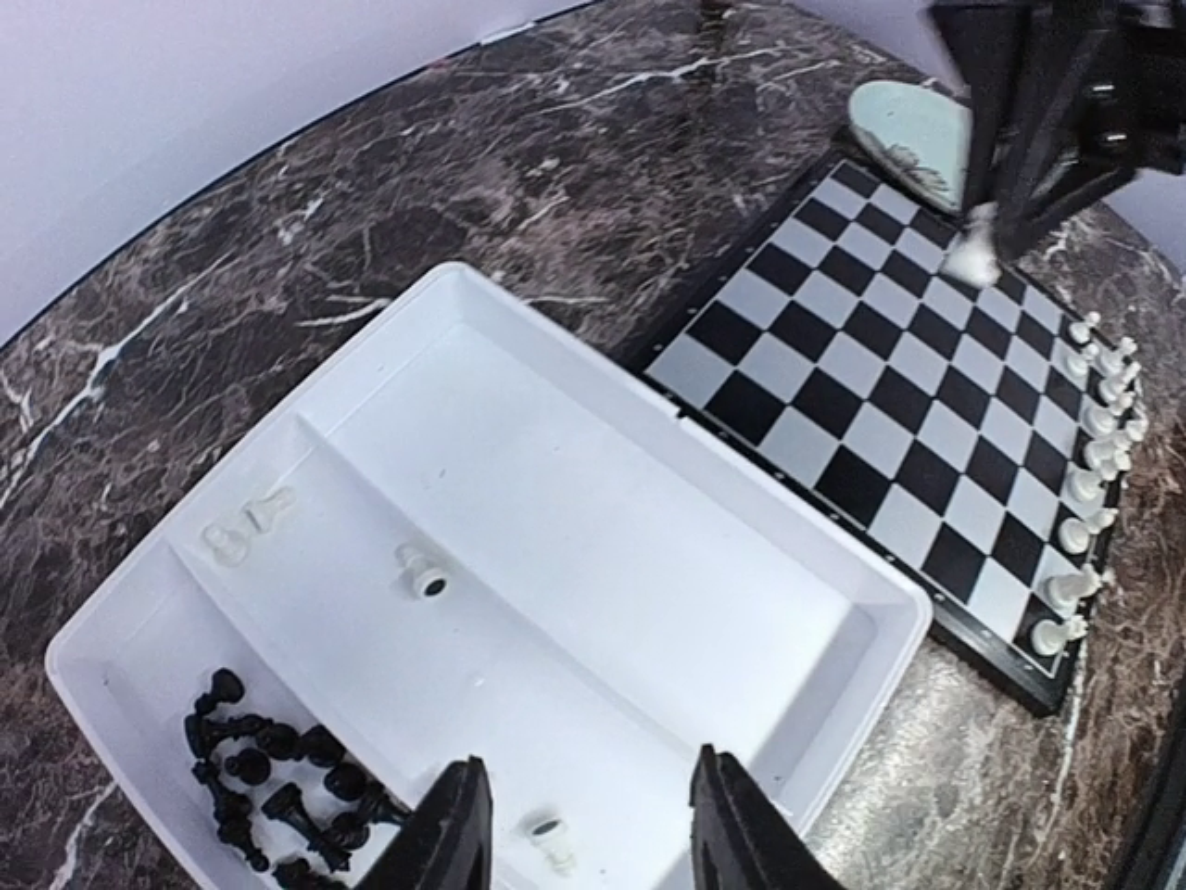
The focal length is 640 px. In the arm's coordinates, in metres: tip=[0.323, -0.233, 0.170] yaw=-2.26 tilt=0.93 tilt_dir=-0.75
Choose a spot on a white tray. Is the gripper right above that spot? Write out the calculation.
White tray: at (649, 603)
Spot straight below the gripper: (561, 777)
Gap right in the image ≈ 0.037 m
Gap up in the image ≈ 0.072 m
Image right, in the arm's axes = (cos(yaw), sin(yaw)) = (cos(-2.26), sin(-2.26)) = (-0.636, -0.772)
Image up, in the arm's axes = (-sin(yaw), cos(yaw)) = (0.772, -0.636)
Move = gap right × image right + gap up × image up = 0.037 × (-0.636, -0.772) + 0.072 × (0.772, -0.636) = (0.032, -0.074) m
Target = tip + move = (0.323, -0.233) + (0.032, -0.074) = (0.355, -0.307) m
Distance to move = √(0.032² + (-0.074)²) = 0.081 m
Lined up (within 0.02 m)? 0.081 ≥ 0.02, so no
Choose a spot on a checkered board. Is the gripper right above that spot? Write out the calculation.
Checkered board: at (903, 394)
Spot straight below the gripper: (561, 777)
Gap right in the image ≈ 0.178 m
Gap up in the image ≈ 0.173 m
Image right, in the arm's axes = (cos(yaw), sin(yaw)) = (cos(-2.26), sin(-2.26)) = (-0.636, -0.772)
Image up, in the arm's axes = (-sin(yaw), cos(yaw)) = (0.772, -0.636)
Move = gap right × image right + gap up × image up = 0.178 × (-0.636, -0.772) + 0.173 × (0.772, -0.636) = (0.020, -0.247) m
Target = tip + move = (0.323, -0.233) + (0.020, -0.247) = (0.343, -0.480) m
Distance to move = √(0.020² + (-0.247)²) = 0.248 m
Lined up (within 0.02 m)? 0.248 ≥ 0.02, so no
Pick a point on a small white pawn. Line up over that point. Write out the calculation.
Small white pawn: at (1051, 635)
Spot straight below the gripper: (561, 777)
Gap right in the image ≈ 0.232 m
Gap up in the image ≈ 0.037 m
Image right, in the arm's axes = (cos(yaw), sin(yaw)) = (cos(-2.26), sin(-2.26)) = (-0.636, -0.772)
Image up, in the arm's axes = (-sin(yaw), cos(yaw)) = (0.772, -0.636)
Move = gap right × image right + gap up × image up = 0.232 × (-0.636, -0.772) + 0.037 × (0.772, -0.636) = (-0.119, -0.203) m
Target = tip + move = (0.323, -0.233) + (-0.119, -0.203) = (0.204, -0.436) m
Distance to move = √((-0.119)² + (-0.203)²) = 0.235 m
Lined up before moving (within 0.02 m)? 0.235 ≥ 0.02, so no
